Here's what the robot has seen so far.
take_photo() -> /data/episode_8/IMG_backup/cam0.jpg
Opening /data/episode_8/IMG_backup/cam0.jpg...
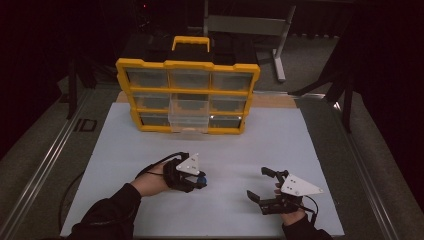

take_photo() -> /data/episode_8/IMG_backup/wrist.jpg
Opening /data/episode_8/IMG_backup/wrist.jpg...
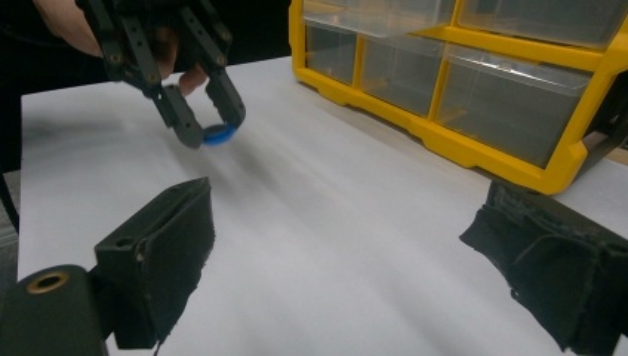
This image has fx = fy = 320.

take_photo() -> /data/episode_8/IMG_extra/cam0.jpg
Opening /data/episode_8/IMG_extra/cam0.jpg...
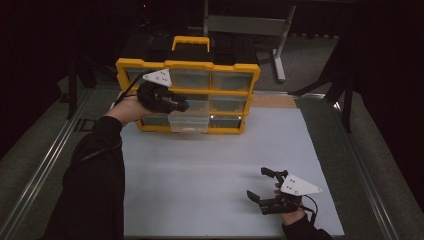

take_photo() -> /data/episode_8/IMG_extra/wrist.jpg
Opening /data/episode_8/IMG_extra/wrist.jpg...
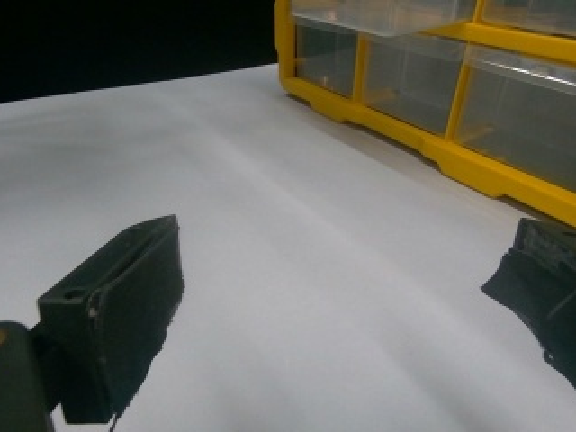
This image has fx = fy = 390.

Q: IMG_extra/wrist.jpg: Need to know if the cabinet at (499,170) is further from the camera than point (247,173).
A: no
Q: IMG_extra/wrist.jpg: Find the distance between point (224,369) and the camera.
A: Its depth is about 18.4 cm.
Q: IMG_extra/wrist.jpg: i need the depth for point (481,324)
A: Roughly 20.3 cm from the viewpoint.
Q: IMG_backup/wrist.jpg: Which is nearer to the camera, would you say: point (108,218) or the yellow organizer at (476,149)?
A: Point (108,218).
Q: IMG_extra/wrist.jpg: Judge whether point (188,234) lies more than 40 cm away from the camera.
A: no
